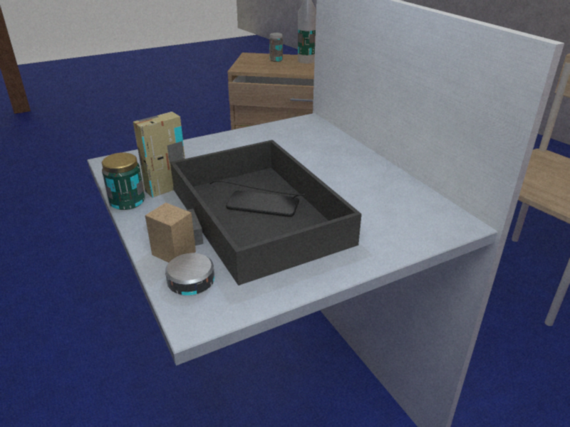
- the jar near <122, 181> or the can near <189, 274> in front: the can
- spatial distance the can near <189, 274> to point <381, 319>: 33 inches
- depth reading for point <175, 219>: 36 inches
- point <180, 202> depth from viewpoint: 45 inches
- camera range gap point <381, 319> over the box near <170, 232>: 25 inches
- camera-to-point <346, 206> distance: 39 inches
